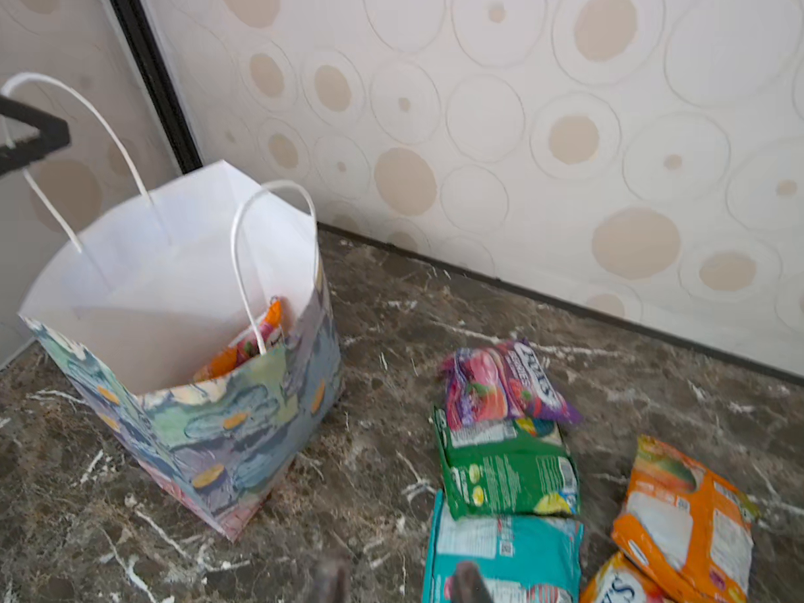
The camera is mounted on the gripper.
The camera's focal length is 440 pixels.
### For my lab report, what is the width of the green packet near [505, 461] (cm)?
9.5 cm

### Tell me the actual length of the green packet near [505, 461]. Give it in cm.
13.8 cm

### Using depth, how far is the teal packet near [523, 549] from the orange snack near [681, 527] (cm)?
15.2 cm

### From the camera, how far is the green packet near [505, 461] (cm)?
47.4 cm

